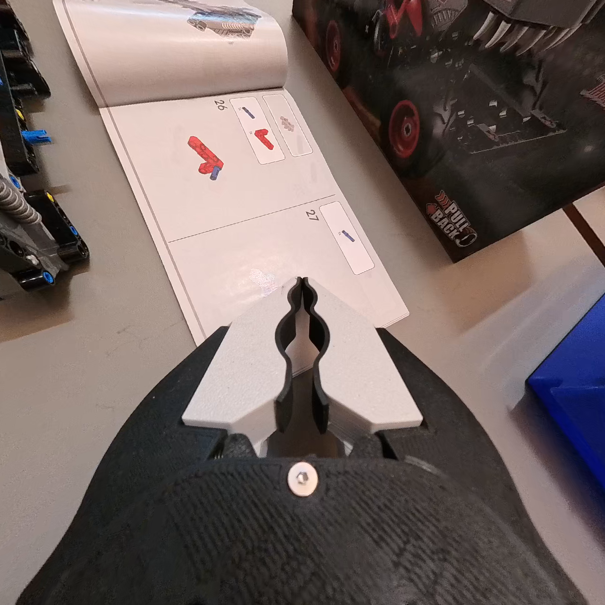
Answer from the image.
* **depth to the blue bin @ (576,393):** 13.5 centimeters
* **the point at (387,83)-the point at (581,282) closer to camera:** the point at (387,83)
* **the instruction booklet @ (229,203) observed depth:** 15.9 centimeters
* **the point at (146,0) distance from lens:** 17.3 centimeters
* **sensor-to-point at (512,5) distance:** 11.3 centimeters
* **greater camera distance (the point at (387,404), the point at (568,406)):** the point at (568,406)
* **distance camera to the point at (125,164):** 14.8 centimeters
